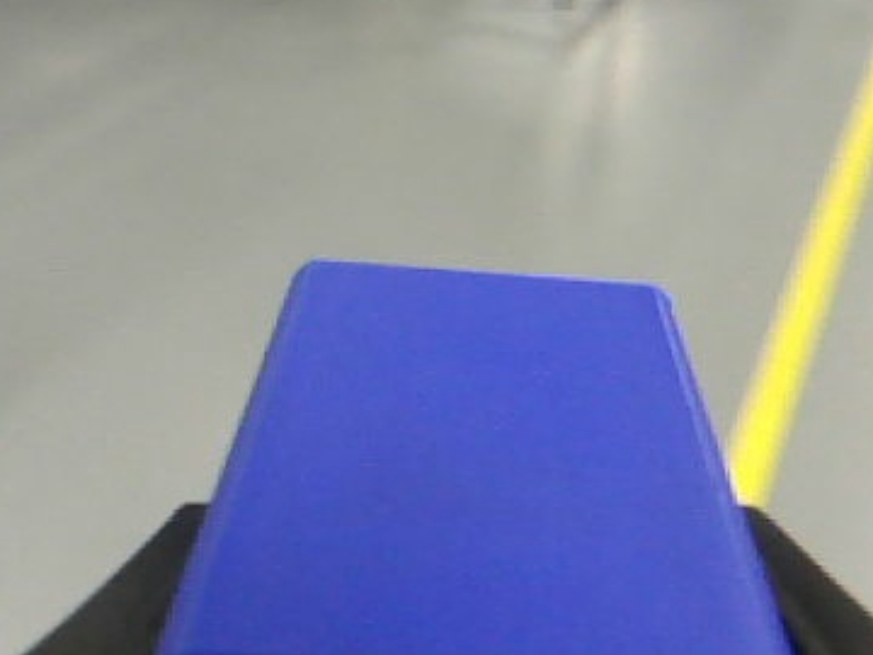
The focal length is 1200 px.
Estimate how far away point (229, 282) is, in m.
1.944
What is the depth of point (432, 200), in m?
2.207
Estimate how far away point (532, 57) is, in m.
2.797
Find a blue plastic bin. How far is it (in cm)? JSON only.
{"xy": [478, 549], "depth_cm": 9.3}
